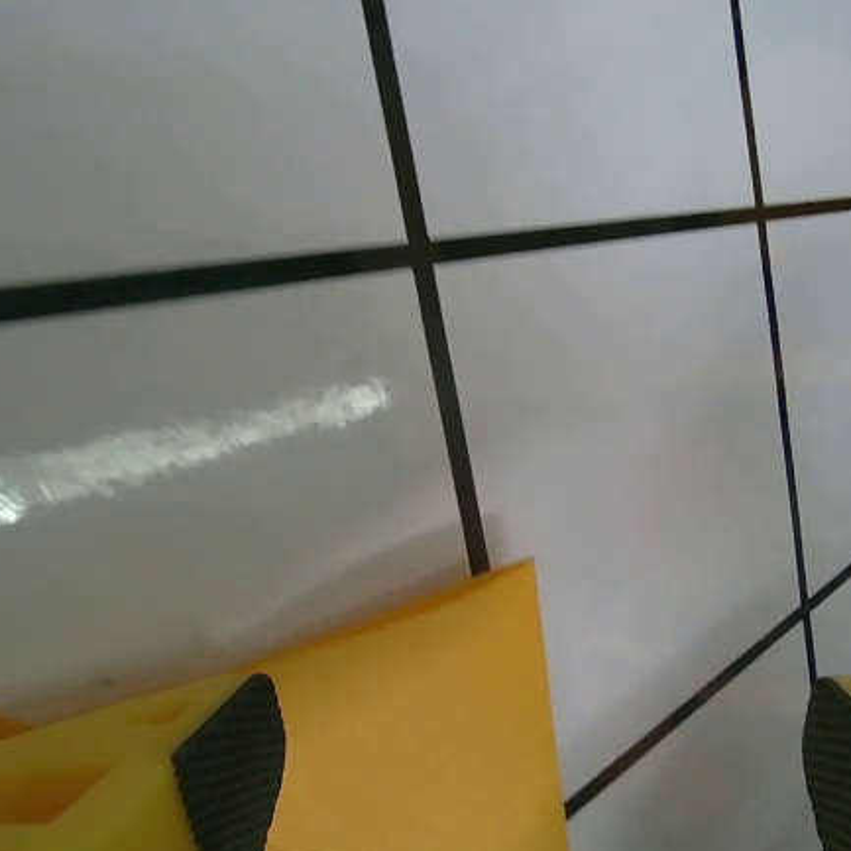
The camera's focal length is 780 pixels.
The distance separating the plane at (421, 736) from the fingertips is 3.0 cm.
